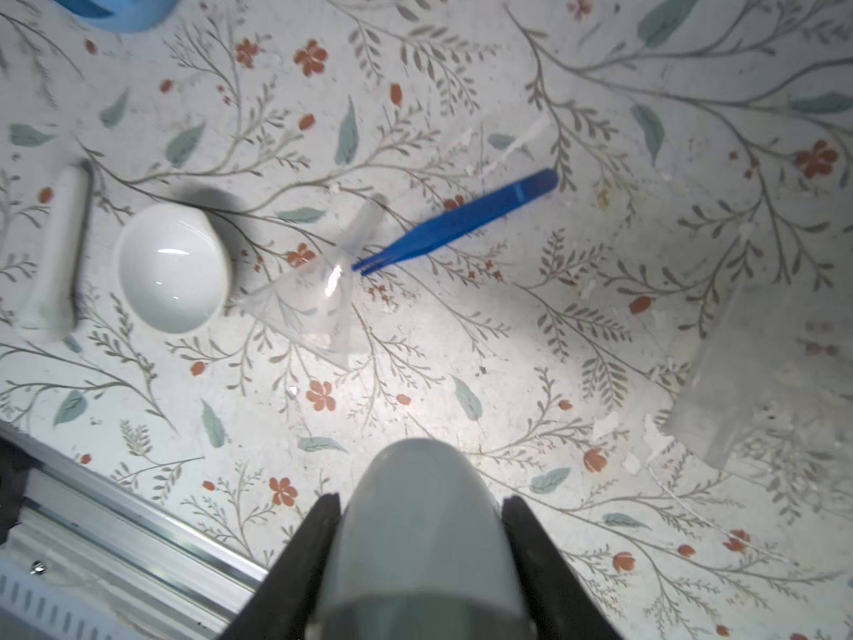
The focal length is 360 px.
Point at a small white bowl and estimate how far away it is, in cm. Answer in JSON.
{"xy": [172, 272], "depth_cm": 19.4}
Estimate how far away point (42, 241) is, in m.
0.220
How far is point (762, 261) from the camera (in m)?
0.169
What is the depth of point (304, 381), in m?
0.208
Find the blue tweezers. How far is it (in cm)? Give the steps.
Position in the image: (447, 228)
Edges: (358, 271), (555, 173)
Apparent span = sqrt((555 - 358)^2 + (271 - 173)^2) = 220 px
True span ≈ 10.9 cm
Distance from the camera = focal length * true span / apparent span = 360 * 10.9 / 220 = 17.8 cm
